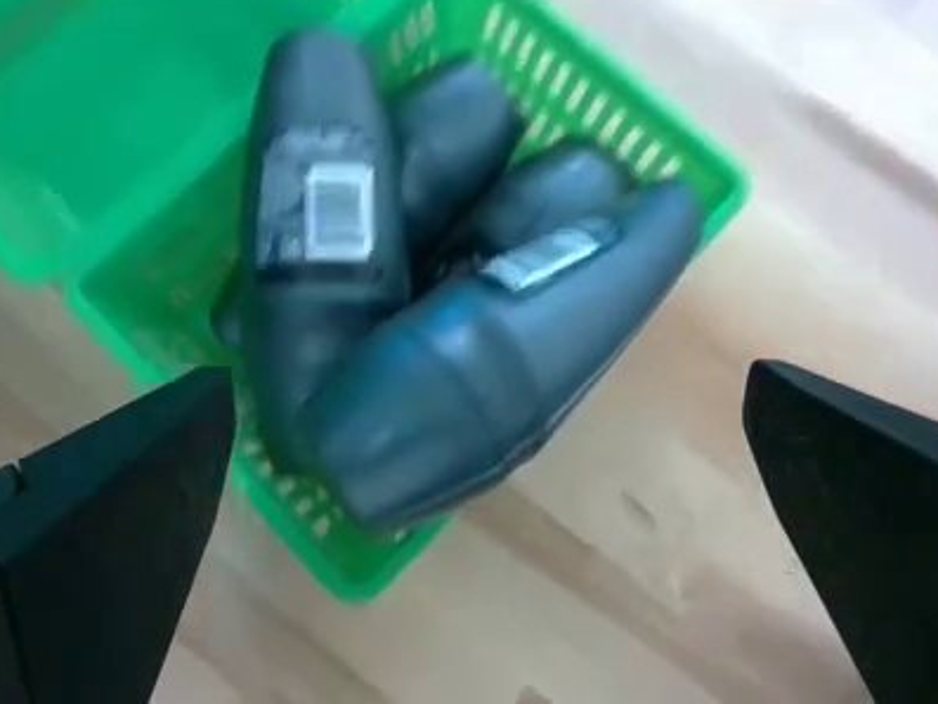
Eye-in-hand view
> The gripper should point straight at the green basket @ column 447, row 10. How far must it move in each in-plane direction? Give it in mm. Return JSON. Count right and down as positive.
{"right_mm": -8, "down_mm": -50}
> What's the approach distance from the fingertips to the green basket @ column 447, row 10? Give it in mm. Return JSON.
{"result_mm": 156}
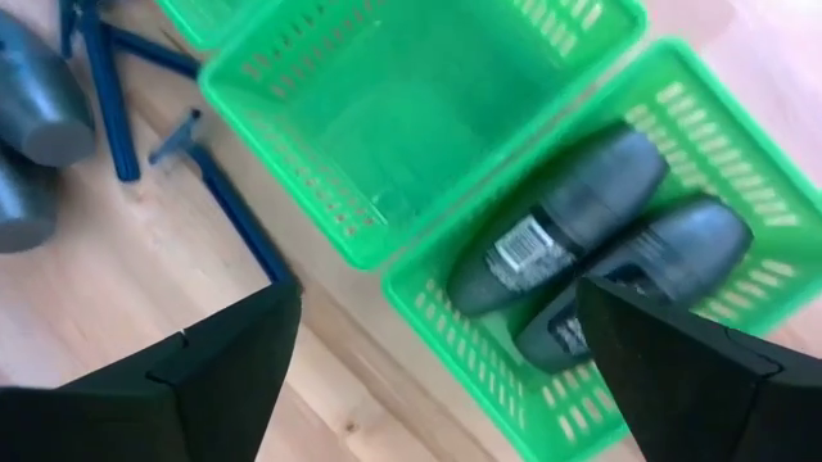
> The gripper should point straight at the green basket @ column 383, row 95. How far must it move in each in-plane direction? Give it in mm. Return JSON. Positive means right and down.
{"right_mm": -25, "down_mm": -45}
> What's the approach distance from the fingertips to the green basket @ column 383, row 95? Give it in mm. Return JSON.
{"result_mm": 137}
